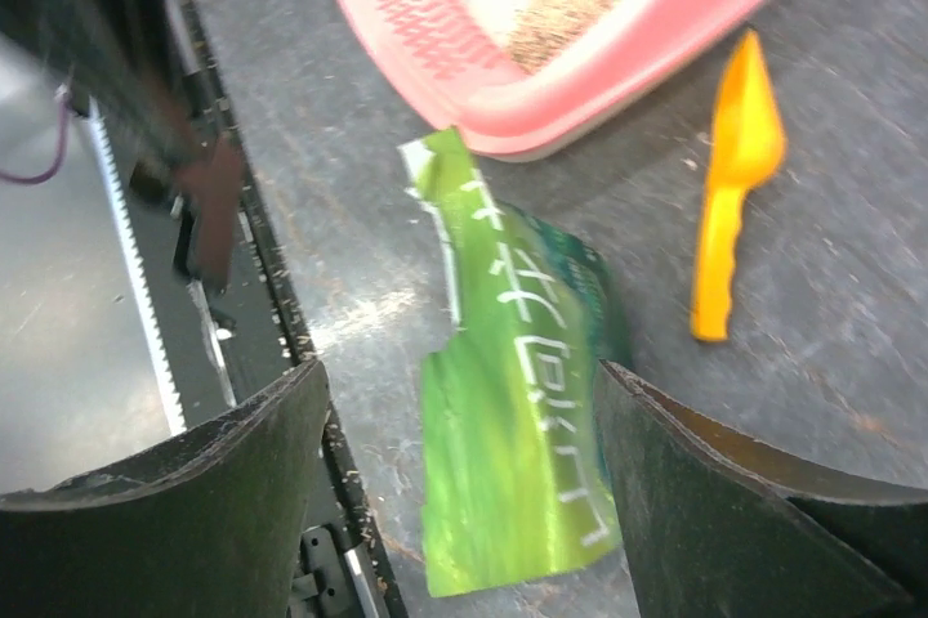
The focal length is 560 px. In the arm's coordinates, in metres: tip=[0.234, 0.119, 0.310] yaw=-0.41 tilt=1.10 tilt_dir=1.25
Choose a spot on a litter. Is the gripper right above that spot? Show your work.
Litter: pixel (557, 28)
Where the gripper would land: (501, 396)
Offset right in the image ~ 0.036 m
Offset up in the image ~ 0.326 m
Image right, in the arm's axes = (cos(yaw), sin(yaw)) = (cos(-0.41), sin(-0.41)) = (0.917, -0.399)
Image up, in the arm's axes = (-sin(yaw), cos(yaw)) = (0.399, 0.917)
Move = offset right * image right + offset up * image up = 0.036 * (0.917, -0.399) + 0.326 * (0.399, 0.917) = (0.163, 0.285) m
Goal = tip + move = (0.234, 0.119) + (0.163, 0.285) = (0.397, 0.404) m
Distance to move = sqrt(0.163**2 + 0.285**2) = 0.328 m
Lined up (within 0.02 m)? 0.328 >= 0.02, so no
